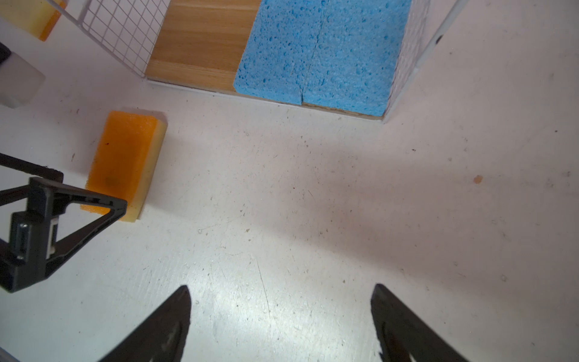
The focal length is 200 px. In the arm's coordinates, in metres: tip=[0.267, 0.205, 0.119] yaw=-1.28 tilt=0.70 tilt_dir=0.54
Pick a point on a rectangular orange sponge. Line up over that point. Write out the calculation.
Rectangular orange sponge: at (133, 133)
Going straight down, the gripper lands at: (298, 259)
Error right in the picture ≈ -0.188 m
Error up in the picture ≈ 0.131 m
Picture right, in the arm's axes = (cos(yaw), sin(yaw)) = (cos(-1.28), sin(-1.28)) = (0.287, -0.958)
Picture up, in the arm's axes = (-sin(yaw), cos(yaw)) = (0.958, 0.287)
Move = error right * picture right + error up * picture up = -0.188 * (0.287, -0.958) + 0.131 * (0.958, 0.287) = (0.072, 0.218) m
New position = tip + move = (0.267, 0.205) + (0.072, 0.218) = (0.339, 0.423) m
Distance to move = sqrt(0.072^2 + 0.218^2) = 0.230 m
Lined up before the move (within 0.02 m)? 0.230 >= 0.02, so no
